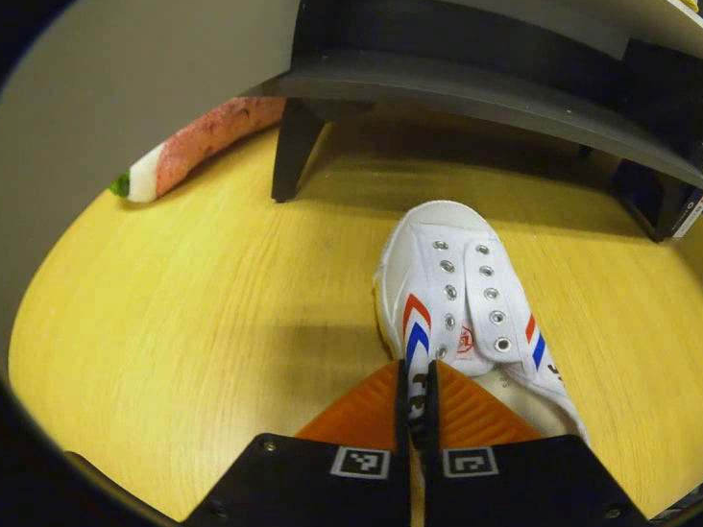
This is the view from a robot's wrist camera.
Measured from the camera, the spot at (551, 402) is 12 cm away.
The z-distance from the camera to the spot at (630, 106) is 25 cm.
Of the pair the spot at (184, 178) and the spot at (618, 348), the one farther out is the spot at (184, 178).
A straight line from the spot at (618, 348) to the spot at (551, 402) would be 12 cm long.
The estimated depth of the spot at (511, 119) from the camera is 16 cm.
